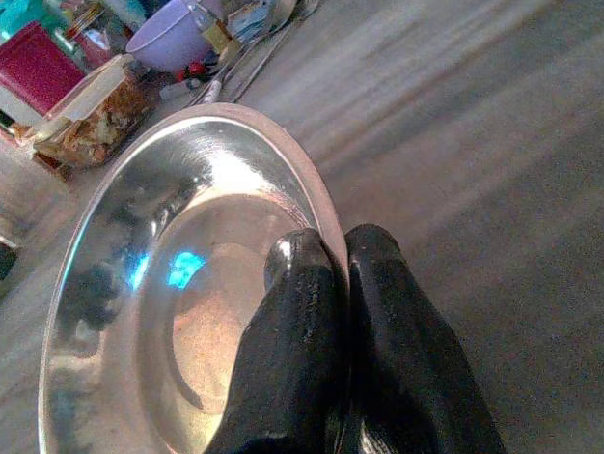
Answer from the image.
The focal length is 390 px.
Query: How far does the camera sit from point (556,131), in centimeters? Just the number.
Result: 12.7
Query: Guess how far point (420,138) is from the lens. Report lengths in centimeters. Just the number.
Result: 16.5
Query: Please tell me the depth of point (552,403) as seen from the camera. Report lengths in centimeters. Just the number.
Result: 9.0
Query: Between point (309,90) and point (241,77), what's closest to the camera?
Result: point (309,90)
Query: Tell me which of point (553,322) and point (169,290) sits nearer to the lens.
Result: point (553,322)
